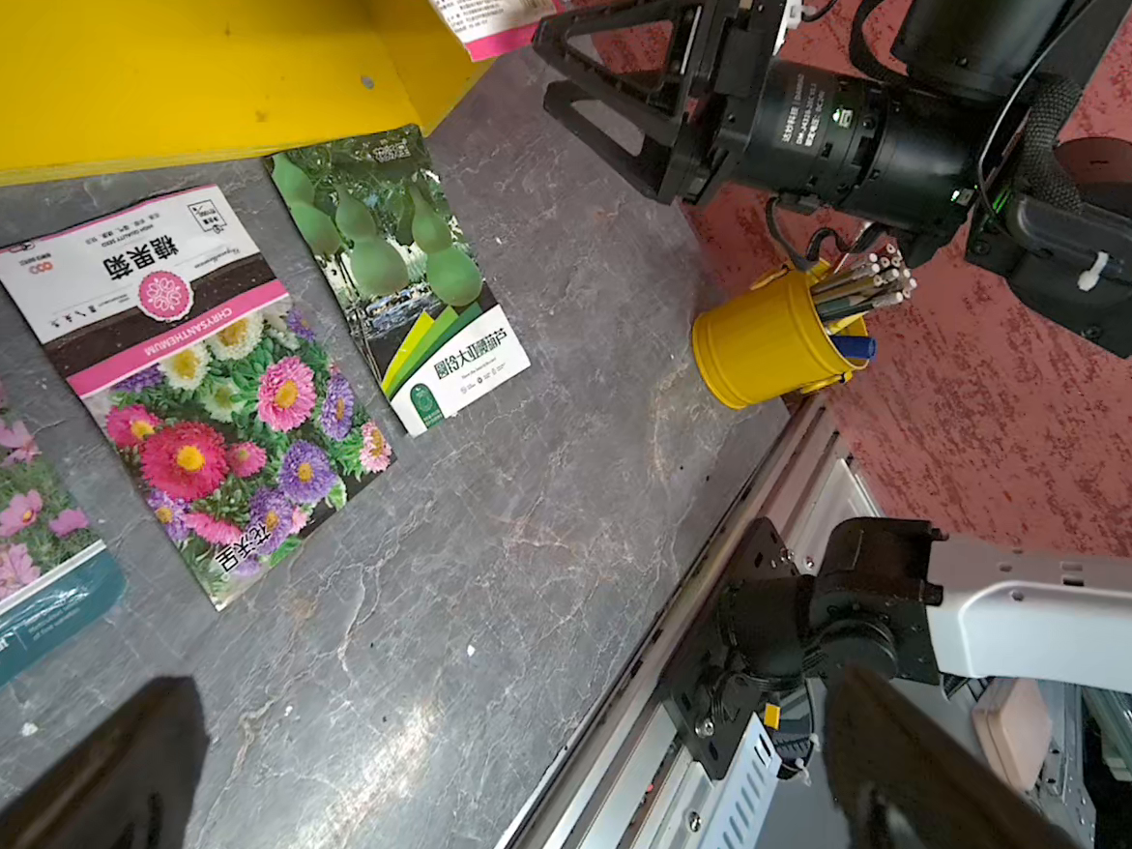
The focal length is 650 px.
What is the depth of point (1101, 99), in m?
0.51
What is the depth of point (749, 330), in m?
0.56
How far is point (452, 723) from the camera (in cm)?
33.4
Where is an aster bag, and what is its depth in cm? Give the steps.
Position in the image: (218, 396)
Endpoints: (97, 219), (309, 535)
Apparent size = √((309 − 97)² + (535 − 219)²) = 381 px
True size ≈ 17.3 cm
Distance from the camera = focal length × true size ÷ apparent size = 650 × 17.3 ÷ 381 = 29.5 cm
